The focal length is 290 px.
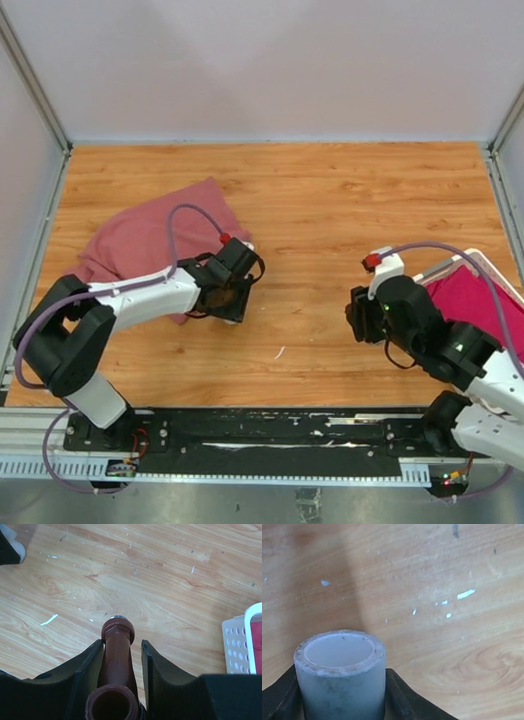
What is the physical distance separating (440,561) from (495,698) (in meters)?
0.092

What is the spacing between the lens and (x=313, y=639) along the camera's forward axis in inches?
4.41

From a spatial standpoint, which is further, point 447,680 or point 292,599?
point 447,680

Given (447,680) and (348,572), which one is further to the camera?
(447,680)

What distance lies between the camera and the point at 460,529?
0.452ft

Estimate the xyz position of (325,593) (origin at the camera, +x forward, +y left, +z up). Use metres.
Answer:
(0.138, 0.033, 0.014)

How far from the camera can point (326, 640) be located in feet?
0.367

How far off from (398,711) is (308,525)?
0.089 meters

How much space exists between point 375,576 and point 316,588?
0.095 ft

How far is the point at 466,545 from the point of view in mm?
141

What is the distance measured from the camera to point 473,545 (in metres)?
0.142

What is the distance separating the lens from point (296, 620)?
14.0 cm

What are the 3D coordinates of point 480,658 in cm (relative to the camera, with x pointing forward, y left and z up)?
(16.7, -4.8, -2.0)

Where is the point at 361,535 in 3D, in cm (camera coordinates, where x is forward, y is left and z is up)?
(13.1, 1.5, 3.9)

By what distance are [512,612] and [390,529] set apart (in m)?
0.077

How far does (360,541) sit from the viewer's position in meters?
0.132

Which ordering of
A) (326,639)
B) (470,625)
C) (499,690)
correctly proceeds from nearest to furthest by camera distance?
(326,639), (470,625), (499,690)

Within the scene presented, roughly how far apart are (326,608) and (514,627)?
10.0cm

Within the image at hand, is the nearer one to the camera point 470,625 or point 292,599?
point 292,599

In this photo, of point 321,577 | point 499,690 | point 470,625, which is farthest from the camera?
point 499,690

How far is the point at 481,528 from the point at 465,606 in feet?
0.123

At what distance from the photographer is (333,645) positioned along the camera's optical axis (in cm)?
11.0

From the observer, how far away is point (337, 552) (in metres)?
0.132
